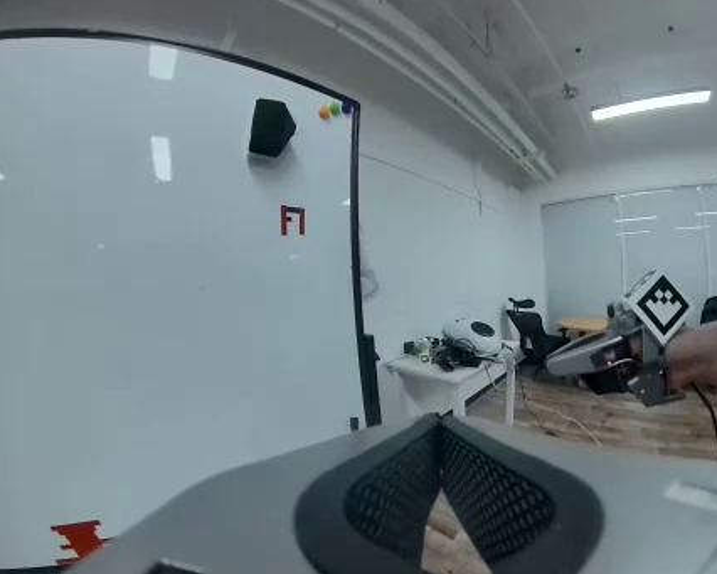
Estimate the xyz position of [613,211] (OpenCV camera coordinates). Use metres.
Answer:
(3.004, -0.983, 2.015)

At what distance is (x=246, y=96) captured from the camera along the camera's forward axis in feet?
1.434

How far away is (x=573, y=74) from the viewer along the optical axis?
135.2cm

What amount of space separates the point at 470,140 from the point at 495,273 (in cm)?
152.5

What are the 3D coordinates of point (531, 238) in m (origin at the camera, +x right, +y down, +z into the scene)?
(2.333, -0.706, 2.922)

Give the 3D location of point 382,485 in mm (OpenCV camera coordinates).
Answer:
(4, 63, 69)

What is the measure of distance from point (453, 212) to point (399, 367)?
1463mm

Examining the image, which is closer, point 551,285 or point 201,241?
point 201,241

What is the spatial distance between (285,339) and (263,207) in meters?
0.245

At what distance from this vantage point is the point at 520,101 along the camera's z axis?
1847 mm

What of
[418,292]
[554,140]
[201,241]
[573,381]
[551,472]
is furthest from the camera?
[554,140]

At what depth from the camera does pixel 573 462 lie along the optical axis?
48 mm

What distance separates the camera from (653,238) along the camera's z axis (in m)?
1.625

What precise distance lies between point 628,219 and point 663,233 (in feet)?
1.526

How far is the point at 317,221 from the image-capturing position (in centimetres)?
53.1

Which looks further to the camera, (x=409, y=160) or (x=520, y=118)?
(x=520, y=118)

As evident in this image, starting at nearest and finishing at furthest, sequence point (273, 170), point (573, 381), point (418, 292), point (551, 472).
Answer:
1. point (551, 472)
2. point (273, 170)
3. point (418, 292)
4. point (573, 381)

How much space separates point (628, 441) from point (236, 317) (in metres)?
2.407

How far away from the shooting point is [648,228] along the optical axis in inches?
65.60

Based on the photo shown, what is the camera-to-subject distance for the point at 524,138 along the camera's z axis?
1.959 metres

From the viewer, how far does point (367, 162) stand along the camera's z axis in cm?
167.9

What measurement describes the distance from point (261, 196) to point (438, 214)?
1.832m
